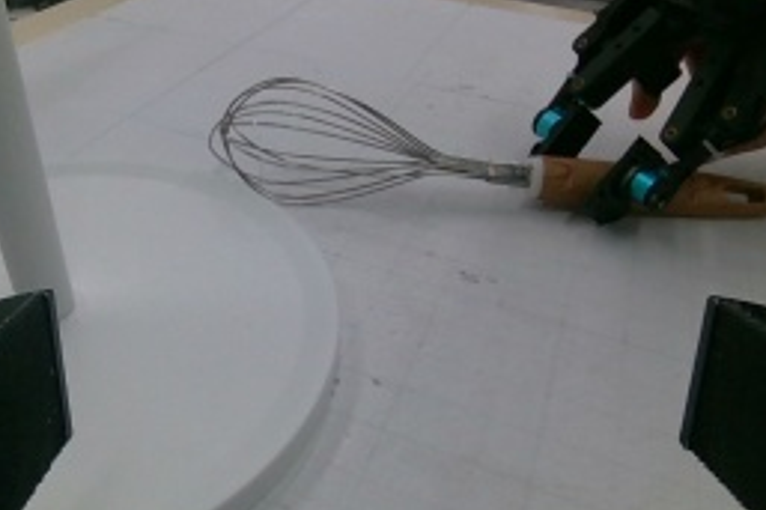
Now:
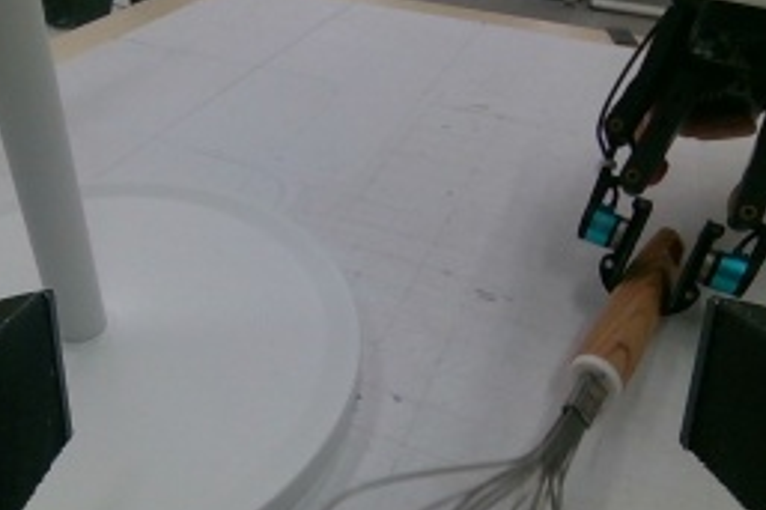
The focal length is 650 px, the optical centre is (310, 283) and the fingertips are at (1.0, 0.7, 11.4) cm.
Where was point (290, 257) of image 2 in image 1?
[268, 238]
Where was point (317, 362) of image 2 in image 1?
[294, 345]
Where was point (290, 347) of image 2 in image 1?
[266, 330]
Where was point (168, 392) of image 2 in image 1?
[140, 377]
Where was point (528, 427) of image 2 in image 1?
[512, 412]
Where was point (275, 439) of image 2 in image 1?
[249, 425]
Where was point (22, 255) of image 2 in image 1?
out of view
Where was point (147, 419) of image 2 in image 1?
[118, 405]
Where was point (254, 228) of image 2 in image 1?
[231, 207]
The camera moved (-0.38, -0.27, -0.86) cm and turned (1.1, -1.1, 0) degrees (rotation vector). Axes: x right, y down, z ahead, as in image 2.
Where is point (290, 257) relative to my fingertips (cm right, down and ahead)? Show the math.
Match in image 1: (268, 238)
Lens distortion: small
Corrected for the turn = (268, 238) rotated by (-1.1, 1.1, 0) degrees = (281, 251)
Shift in x = 281 − 290 = -9 px, too small to triangulate
Depth ≈ 28.2 cm
Right of the camera = (x − centre x) × depth / focal length = (290 − 310) × 28.2 / 650 = -0.9 cm
Down from the camera = (y − centre y) × depth / focal length = (257 − 283) × 28.2 / 650 = -1.1 cm
Offset = (right, down, depth) − fingertips = (-0.9, -1.1, 28.2) − (1.0, 0.7, 11.4) = (-1.9, -1.8, 16.8) cm
Between the fingers? no
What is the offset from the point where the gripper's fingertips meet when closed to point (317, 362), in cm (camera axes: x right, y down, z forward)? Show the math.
Match in image 1: (294, 345)
Lens distortion: small
Corrected for the turn = (294, 345) rotated by (-1.1, 1.1, 0) degrees = (306, 358)
Shift in x = 306 − 317 = -11 px
Pixels from centre = 306 − 310 = -4 px
Depth = (focal length × move right − pixels from centre × move ahead) / shift = (650 × (-0.38) − (-4) × (-0.86)) / (-11) = (-247 − 3.44) / (-11) = -250.44 / (-11) = 22.8 cm
Right of the camera = (x − centre x) × depth / focal length = (317 − 310) × 22.8 / 650 = 0.2 cm
Down from the camera = (y − centre y) × depth / focal length = (362 − 283) × 22.8 / 650 = 2.8 cm
Offset = (right, down, depth) − fingertips = (0.2, 2.8, 22.8) − (1.0, 0.7, 11.4) = (-0.8, 2.1, 11.4) cm
Between the fingers? no
